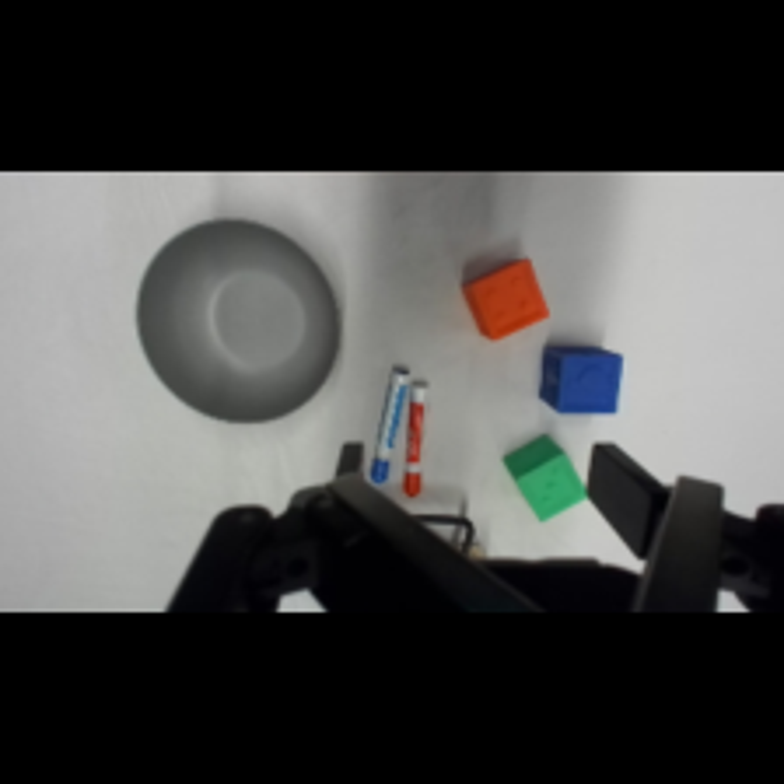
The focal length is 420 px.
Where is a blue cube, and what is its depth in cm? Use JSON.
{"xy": [579, 376], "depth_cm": 38.1}
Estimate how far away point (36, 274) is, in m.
0.414
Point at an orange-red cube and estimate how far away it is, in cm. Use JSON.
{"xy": [505, 299], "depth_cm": 37.1}
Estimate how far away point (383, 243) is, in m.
0.405
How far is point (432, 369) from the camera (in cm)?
43.4
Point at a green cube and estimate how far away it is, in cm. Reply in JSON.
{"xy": [544, 477], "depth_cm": 40.7}
